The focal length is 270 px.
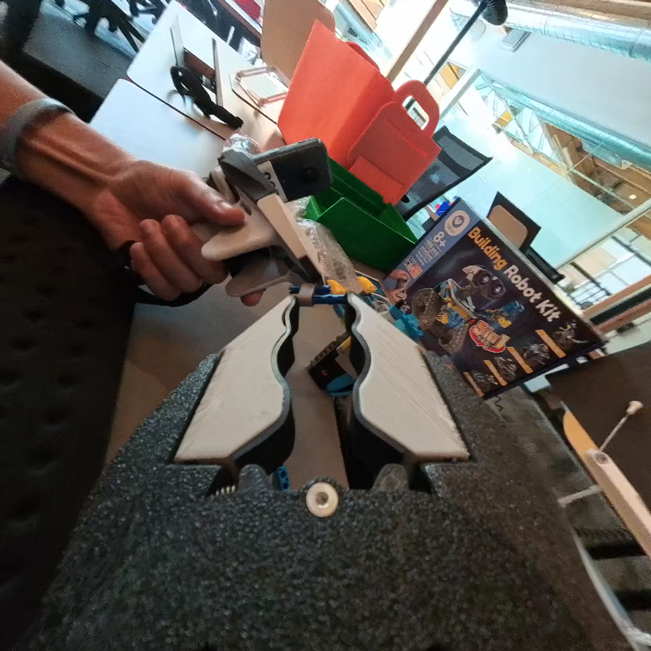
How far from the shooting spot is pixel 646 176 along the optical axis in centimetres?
388.8

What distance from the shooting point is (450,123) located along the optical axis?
16.204 feet

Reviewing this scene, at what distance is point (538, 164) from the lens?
12.263 feet

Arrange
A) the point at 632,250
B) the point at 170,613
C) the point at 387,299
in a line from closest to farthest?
the point at 170,613
the point at 387,299
the point at 632,250

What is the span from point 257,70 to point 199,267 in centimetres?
113.3

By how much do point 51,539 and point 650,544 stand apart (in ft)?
1.649

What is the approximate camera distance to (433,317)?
0.542 m

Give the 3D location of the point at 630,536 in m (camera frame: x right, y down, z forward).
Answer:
(1.427, 0.990, 1.279)

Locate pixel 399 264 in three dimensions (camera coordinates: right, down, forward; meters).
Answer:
(0.164, -0.135, 0.607)

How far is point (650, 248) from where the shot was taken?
3933 mm

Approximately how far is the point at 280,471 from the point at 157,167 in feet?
0.817

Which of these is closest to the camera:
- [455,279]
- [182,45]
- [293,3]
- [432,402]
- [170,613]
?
[170,613]

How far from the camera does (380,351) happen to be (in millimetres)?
94

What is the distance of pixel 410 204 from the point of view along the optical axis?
1199 millimetres

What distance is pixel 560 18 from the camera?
2.910m

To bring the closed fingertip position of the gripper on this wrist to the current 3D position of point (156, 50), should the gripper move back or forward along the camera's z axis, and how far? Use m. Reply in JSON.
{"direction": "forward", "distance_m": 0.492}

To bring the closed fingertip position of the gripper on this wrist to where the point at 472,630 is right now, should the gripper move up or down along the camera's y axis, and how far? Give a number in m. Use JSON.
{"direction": "down", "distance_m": 0.057}

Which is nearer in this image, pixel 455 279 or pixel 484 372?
pixel 484 372

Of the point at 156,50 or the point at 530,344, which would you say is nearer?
the point at 530,344

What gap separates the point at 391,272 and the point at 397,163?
300 mm

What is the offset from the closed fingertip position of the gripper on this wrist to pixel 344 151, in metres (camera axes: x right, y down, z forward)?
(0.047, -0.397, 0.494)

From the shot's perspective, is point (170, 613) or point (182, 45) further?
point (182, 45)

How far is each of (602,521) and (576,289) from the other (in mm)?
3558

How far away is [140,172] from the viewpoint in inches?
7.94

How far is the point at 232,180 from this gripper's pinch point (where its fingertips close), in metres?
0.110

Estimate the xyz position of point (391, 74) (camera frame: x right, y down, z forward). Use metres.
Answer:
(1.029, -3.942, 4.283)

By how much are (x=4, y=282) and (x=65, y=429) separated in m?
0.103
